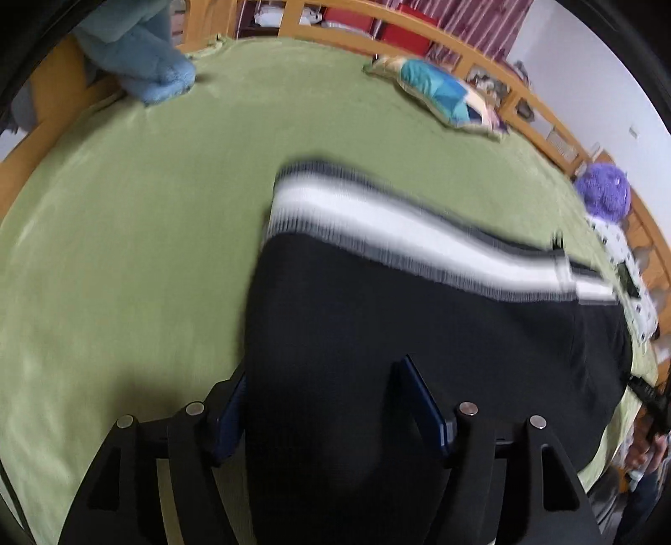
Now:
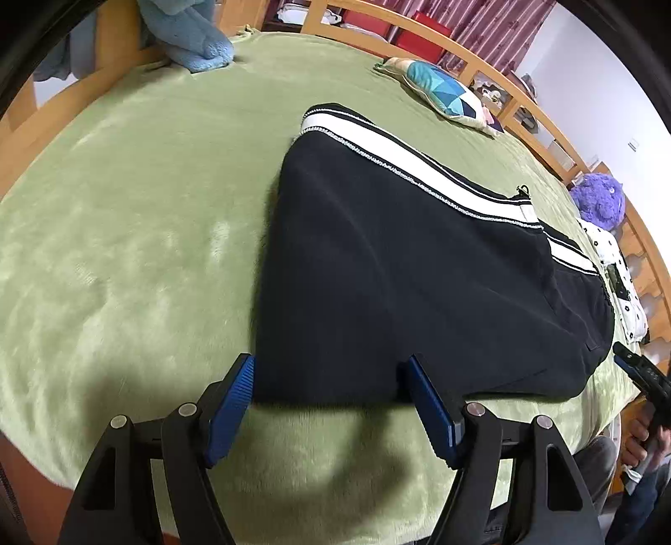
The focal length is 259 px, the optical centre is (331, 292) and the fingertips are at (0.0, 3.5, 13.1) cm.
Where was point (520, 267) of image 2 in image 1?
[550, 347]
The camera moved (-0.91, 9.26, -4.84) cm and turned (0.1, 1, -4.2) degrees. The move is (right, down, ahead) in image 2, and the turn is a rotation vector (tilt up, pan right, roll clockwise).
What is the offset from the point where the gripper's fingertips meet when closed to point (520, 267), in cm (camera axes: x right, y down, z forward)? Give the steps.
Match in image 1: (550, 347)
Lens distortion: too large to triangulate
Depth by eye ≈ 20.8 cm
Right of the camera ≈ 19.0 cm
Down from the camera ≈ -2.5 cm
From the fingertips = (right, down, depth) − fingertips = (19.0, -2.5, 20.8) − (0.0, 3.5, 13.1) = (19.0, -6.0, 7.7) cm
Is that point where the fingertips would close? no
